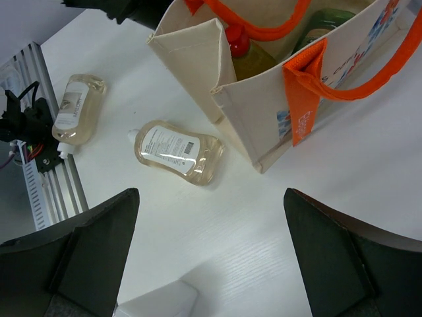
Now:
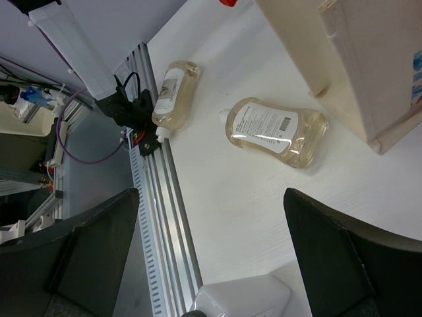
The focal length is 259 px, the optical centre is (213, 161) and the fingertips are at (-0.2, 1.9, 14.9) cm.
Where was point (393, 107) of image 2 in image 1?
[268, 142]
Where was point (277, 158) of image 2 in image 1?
[182, 177]
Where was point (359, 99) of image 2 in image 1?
[243, 140]
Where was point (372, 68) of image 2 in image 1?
[251, 121]
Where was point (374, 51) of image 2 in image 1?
[251, 112]
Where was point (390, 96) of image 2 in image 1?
[265, 136]
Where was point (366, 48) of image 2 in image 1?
[245, 111]
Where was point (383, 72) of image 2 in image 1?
[258, 123]
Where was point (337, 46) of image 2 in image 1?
[224, 111]
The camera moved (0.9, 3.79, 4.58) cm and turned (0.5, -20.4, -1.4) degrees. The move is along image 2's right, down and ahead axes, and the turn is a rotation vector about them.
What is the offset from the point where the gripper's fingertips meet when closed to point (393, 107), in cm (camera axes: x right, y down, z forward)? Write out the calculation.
Same point in image 1: (268, 142)
Lens distortion: small
With the camera's turn undone = (268, 142) rotated by (-0.5, 20.4, 1.4) degrees = (378, 144)
Shift in y = 144 - 107 = 37 px
Pixels from centre = 144 - 161 = -17 px
Depth = (focal length · move down - pixels from centre · move ahead) / shift = (259 · 3.79 - (-17) · 4.58) / 37 = (981.61 - (-77.86)) / 37 = 1059.47 / 37 = 28.6 cm
Right of the camera ≈ 20.1 cm
Down from the camera ≈ -6.0 cm
From the fingertips = (right, down, depth) - fingertips = (20.1, -6.0, 28.6) - (-0.2, 1.9, 14.9) = (20.3, -7.9, 13.7) cm
Between the fingers? no
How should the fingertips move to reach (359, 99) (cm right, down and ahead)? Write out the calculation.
Same point in image 1: (243, 140)
Lens distortion: small
With the camera's turn undone = (243, 140) rotated by (-0.5, 20.4, 1.4) degrees = (346, 142)
Shift in y = 142 - 99 = 43 px
Pixels from centre = 142 - 161 = -19 px
Depth = (focal length · move down - pixels from centre · move ahead) / shift = (259 · 3.79 - (-19) · 4.58) / 43 = (981.61 - (-87.02)) / 43 = 1068.63 / 43 = 24.9 cm
Right of the camera = (x - centre x) · depth / focal length = (359 - 213) · 24.9 / 259 = 14.0 cm
Down from the camera = (y - centre y) · depth / focal length = (99 - 161) · 24.9 / 259 = -6.0 cm
From the fingertips = (right, down, depth) - fingertips = (14.0, -6.0, 24.9) - (-0.2, 1.9, 14.9) = (14.2, -7.9, 10.0) cm
Between the fingers? no
